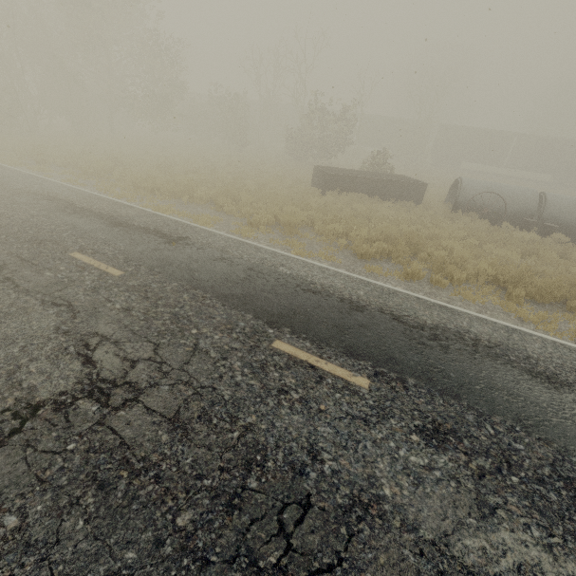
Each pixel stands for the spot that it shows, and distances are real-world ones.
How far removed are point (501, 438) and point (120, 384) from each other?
15.3 ft

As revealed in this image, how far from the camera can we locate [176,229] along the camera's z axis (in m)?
8.72

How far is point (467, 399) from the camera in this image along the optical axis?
4177mm

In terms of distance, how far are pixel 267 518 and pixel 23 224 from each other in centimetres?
875

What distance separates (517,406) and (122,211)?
35.2ft

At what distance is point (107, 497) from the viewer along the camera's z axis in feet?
8.80

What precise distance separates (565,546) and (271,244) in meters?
7.99

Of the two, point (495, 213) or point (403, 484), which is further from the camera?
point (495, 213)

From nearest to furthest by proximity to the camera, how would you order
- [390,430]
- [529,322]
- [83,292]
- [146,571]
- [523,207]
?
[146,571], [390,430], [83,292], [529,322], [523,207]

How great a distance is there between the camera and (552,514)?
2982 mm

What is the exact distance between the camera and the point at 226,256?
7.42 meters

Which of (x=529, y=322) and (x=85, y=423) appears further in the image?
(x=529, y=322)

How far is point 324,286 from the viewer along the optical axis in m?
6.73

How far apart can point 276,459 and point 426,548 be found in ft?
4.84

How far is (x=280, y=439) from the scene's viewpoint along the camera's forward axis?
10.9 feet

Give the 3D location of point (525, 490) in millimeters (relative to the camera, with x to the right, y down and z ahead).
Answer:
(2450, 2088, 3162)

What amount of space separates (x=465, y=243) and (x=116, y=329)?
34.9 feet

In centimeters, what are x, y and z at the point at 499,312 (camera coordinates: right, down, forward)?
(497, 58, 716)

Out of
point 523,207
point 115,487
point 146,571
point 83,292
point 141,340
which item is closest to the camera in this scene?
point 146,571

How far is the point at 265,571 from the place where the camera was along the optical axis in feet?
7.79

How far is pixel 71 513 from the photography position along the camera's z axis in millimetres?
2555

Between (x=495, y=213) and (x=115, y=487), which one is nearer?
(x=115, y=487)
